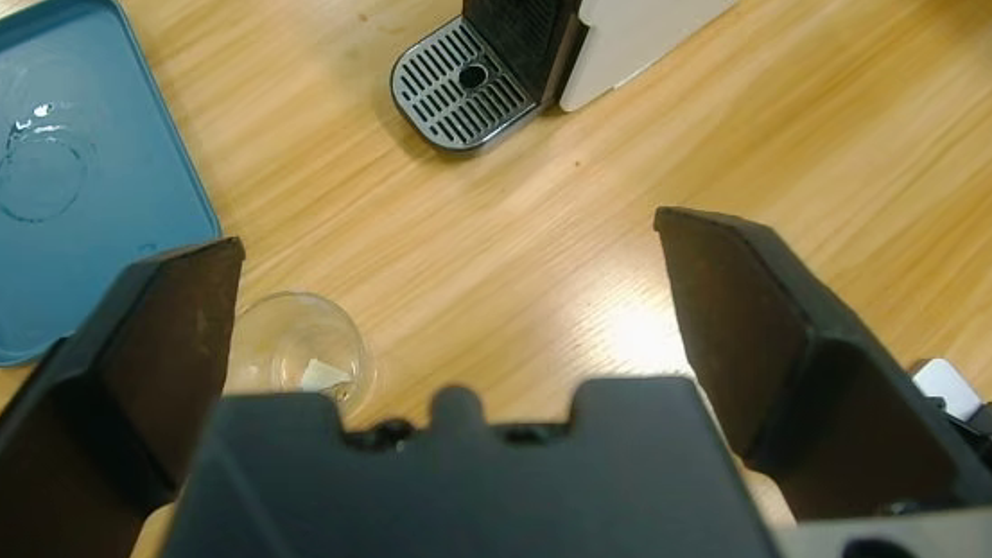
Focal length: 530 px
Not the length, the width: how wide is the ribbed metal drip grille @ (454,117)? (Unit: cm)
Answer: My estimate is 7.1 centimetres.
